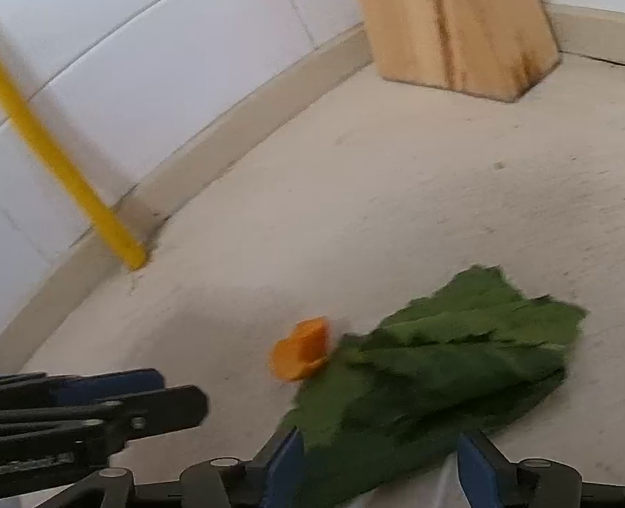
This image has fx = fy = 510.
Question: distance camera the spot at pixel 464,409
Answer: Roughly 20.1 centimetres.

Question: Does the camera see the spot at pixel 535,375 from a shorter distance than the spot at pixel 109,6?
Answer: Yep.

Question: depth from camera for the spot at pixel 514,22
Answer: Roughly 35.7 centimetres.

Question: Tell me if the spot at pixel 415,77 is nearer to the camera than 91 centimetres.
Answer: Yep.

